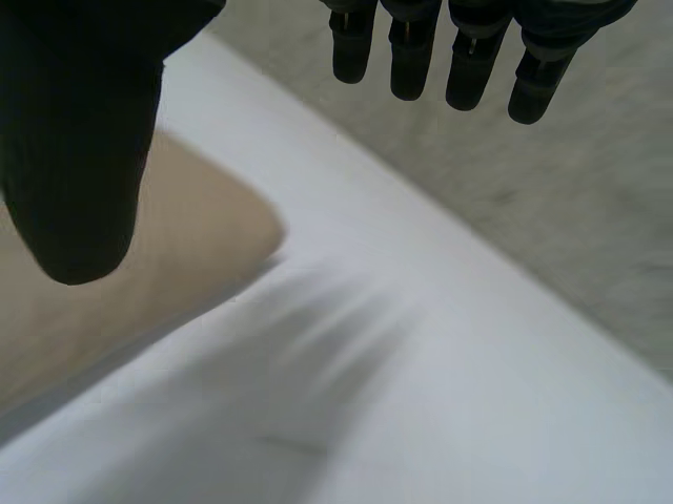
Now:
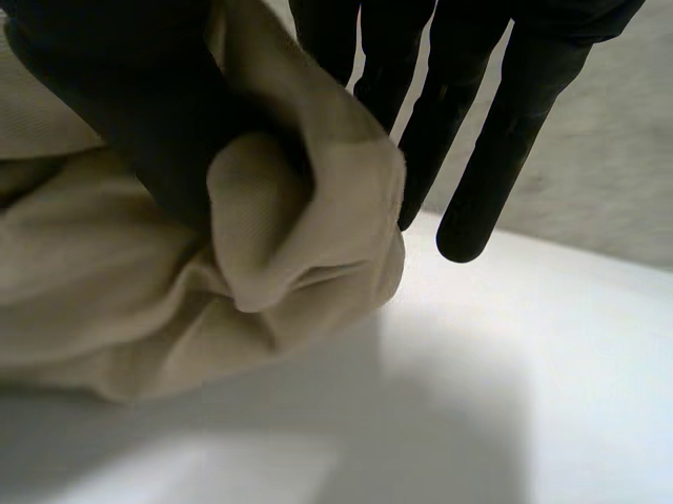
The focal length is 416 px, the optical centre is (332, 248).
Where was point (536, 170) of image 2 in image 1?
[511, 185]
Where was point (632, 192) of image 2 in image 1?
[577, 236]
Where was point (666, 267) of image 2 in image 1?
[572, 305]
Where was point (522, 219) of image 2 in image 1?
[481, 222]
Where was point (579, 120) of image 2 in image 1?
[565, 157]
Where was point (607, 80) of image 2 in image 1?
[603, 132]
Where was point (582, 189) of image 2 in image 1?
[539, 217]
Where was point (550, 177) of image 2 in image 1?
[519, 196]
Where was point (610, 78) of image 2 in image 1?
[606, 131]
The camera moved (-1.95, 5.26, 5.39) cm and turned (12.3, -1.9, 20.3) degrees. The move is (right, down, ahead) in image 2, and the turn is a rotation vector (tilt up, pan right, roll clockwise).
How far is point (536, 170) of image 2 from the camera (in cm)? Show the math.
In image 1: (511, 185)
Lens distortion: small
Corrected for the turn = (511, 185) rotated by (-12.3, 1.9, -20.3) degrees = (505, 213)
Disparity in y = 213 - 170 = 43 px
Pixels from centre = 213 - 248 = -35 px
Depth = (focal length * move down - pixels from centre * move ahead) / disparity = (416 * 5.26 - (-35) * 5.39) / 43 = (2188.16 - (-188.65)) / 43 = 2376.81 / 43 = 55.3 cm
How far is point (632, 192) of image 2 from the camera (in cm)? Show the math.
In image 1: (577, 236)
Lens distortion: small
Corrected for the turn = (577, 236) rotated by (-12.3, 1.9, -20.3) degrees = (590, 236)
Disparity in y = 236 - 192 = 44 px
Pixels from centre = 236 - 248 = -12 px
Depth = (focal length * move down - pixels from centre * move ahead) / disparity = (416 * 5.26 - (-12) * 5.39) / 44 = (2188.16 - (-64.68)) / 44 = 2252.84 / 44 = 51.2 cm
